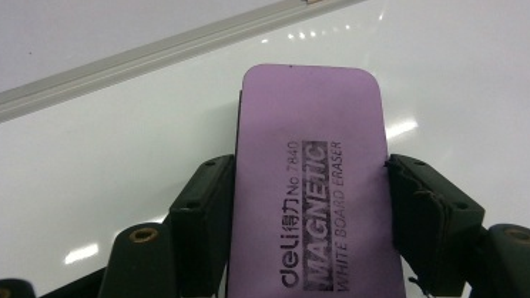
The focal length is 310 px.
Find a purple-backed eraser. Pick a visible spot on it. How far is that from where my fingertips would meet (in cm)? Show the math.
Where the fingertips would meet: pixel (310, 186), depth: about 11.2 cm
Purple-backed eraser: pixel (317, 283), depth: about 7.6 cm
Forward = object depth - fingertip depth = 7.6 - 11.2 = -3.6 cm
Right of the fingertips: about -0.2 cm
Down from the fingertips: about 2.2 cm
Straight-line distance = sqrt(forward^2 + right^2 + down^2) = sqrt((-3.6)^2 + (-0.2)^2 + 2.2^2) = 4.2 cm
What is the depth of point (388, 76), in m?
0.15
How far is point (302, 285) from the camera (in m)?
0.08
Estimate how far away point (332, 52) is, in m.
0.16
